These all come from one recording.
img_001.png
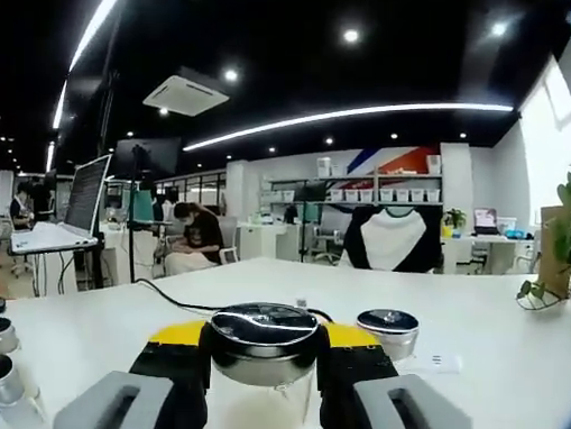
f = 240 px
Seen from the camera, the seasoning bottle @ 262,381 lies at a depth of 89 millimeters.
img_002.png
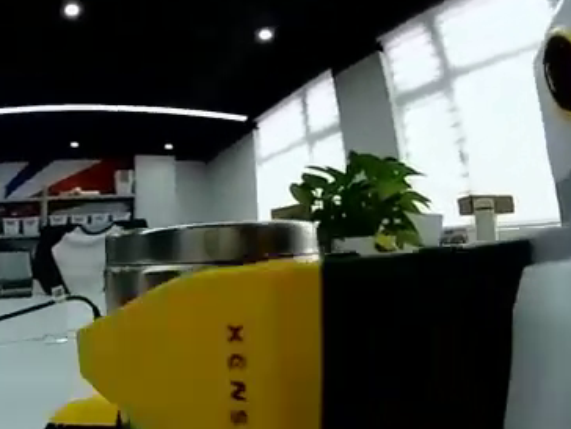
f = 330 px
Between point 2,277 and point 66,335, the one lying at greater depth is point 2,277.
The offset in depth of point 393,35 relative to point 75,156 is -1854 millimeters.
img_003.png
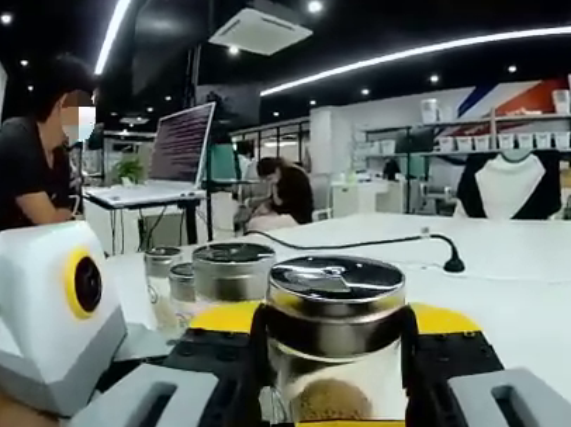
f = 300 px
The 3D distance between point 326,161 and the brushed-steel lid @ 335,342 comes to 5659 millimeters.
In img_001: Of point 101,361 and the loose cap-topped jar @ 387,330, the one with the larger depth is point 101,361.
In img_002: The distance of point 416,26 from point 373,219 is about 2391 millimeters.
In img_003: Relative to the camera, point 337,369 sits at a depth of 92 millimeters.
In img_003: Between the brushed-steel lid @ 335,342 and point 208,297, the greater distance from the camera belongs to point 208,297.
